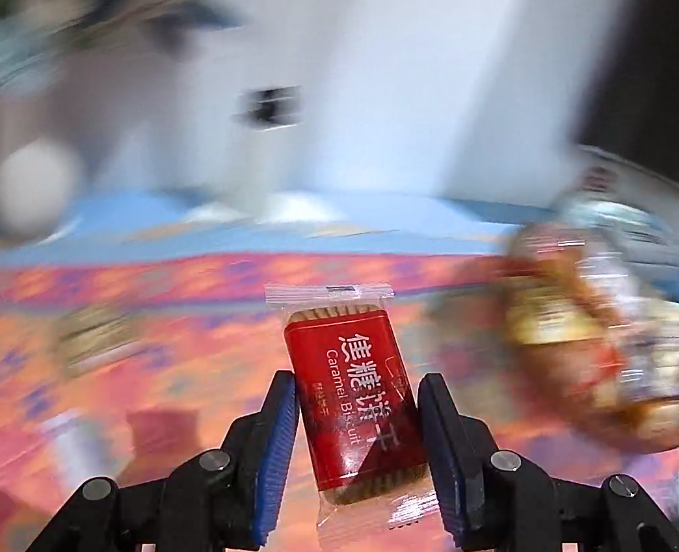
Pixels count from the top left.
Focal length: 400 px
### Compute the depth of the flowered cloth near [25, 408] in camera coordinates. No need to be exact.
20 centimetres or so.

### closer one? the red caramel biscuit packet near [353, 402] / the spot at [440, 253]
That would be the red caramel biscuit packet near [353, 402].

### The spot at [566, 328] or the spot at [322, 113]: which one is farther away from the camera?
Farther: the spot at [322, 113]

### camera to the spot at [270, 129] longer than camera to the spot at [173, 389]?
Yes

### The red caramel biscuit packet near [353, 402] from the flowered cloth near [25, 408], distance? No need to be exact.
I get 24 centimetres.

